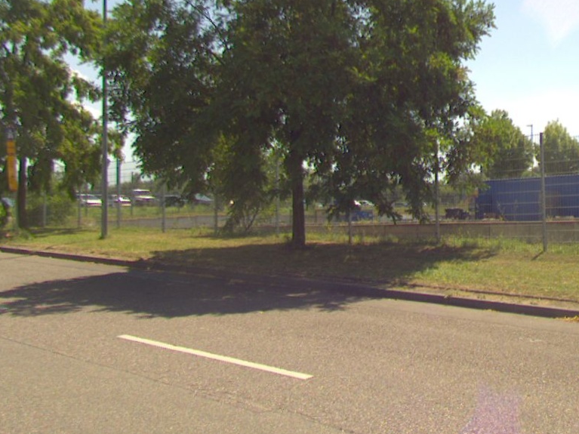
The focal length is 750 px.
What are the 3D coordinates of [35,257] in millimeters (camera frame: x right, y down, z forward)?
(-5443, 835, 18190)

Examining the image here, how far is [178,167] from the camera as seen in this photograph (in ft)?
54.6

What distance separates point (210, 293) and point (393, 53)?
4.72m

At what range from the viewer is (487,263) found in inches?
471

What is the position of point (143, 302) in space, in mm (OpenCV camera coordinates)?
(-1930, 1129, 11023)

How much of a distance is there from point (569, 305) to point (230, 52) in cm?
772

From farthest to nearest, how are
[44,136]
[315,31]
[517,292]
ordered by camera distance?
1. [44,136]
2. [315,31]
3. [517,292]

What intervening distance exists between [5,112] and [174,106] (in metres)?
13.6

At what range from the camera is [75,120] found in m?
25.8

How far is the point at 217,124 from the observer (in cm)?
1257

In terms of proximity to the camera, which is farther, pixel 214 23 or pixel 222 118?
pixel 214 23

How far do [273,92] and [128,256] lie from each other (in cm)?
609

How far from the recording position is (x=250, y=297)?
1079 centimetres

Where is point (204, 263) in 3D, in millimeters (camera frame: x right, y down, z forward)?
(-1460, 811, 14410)

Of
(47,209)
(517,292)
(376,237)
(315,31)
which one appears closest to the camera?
(517,292)

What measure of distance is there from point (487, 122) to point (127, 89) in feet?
21.7

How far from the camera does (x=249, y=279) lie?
41.2 ft

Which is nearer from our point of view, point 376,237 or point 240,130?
point 240,130

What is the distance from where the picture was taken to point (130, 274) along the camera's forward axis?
46.3ft

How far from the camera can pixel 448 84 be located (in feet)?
44.1

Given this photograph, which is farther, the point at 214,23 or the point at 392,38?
the point at 214,23

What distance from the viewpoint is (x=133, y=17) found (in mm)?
13533

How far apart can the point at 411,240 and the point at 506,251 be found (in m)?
3.02
